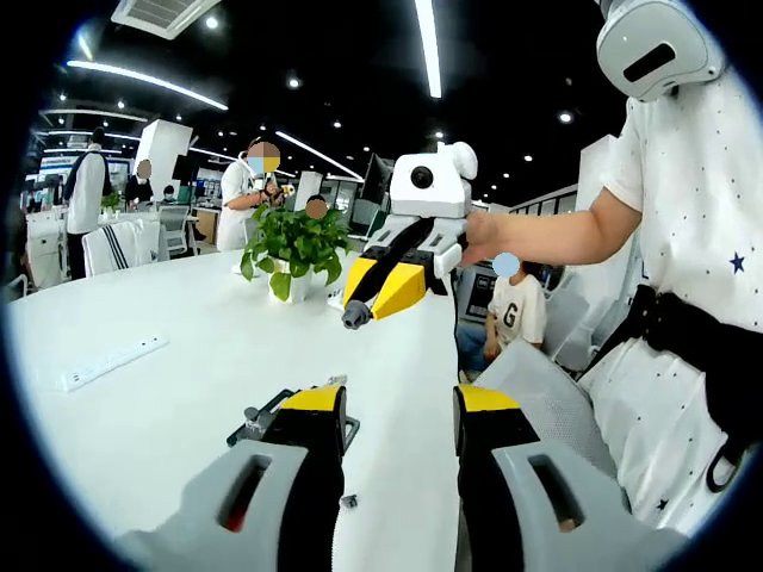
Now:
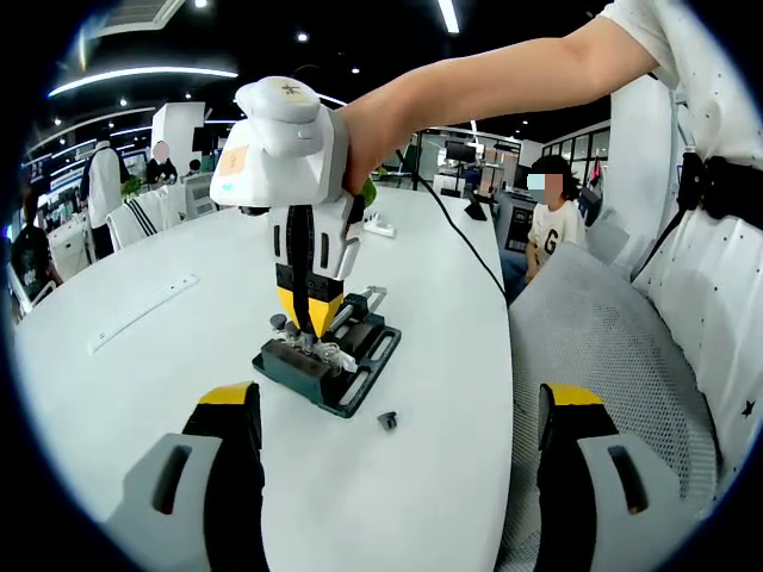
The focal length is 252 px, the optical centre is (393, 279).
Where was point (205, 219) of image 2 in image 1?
[176, 265]
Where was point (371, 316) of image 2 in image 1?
hidden
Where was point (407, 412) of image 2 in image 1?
[366, 497]
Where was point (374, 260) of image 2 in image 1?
[337, 343]
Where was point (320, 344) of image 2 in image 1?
hidden
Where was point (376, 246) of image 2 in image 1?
[338, 325]
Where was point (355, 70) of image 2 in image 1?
[337, 124]
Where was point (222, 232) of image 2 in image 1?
[193, 287]
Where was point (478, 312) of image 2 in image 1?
[432, 403]
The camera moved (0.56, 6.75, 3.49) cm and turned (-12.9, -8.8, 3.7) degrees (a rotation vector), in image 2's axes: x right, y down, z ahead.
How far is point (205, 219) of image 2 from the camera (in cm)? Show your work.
Match in image 1: (176, 265)
Lens distortion: too large to triangulate
Depth ≈ 83.3 cm
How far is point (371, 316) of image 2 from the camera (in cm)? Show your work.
Match in image 1: hidden, so can't triangulate
Depth ≈ 33.5 cm
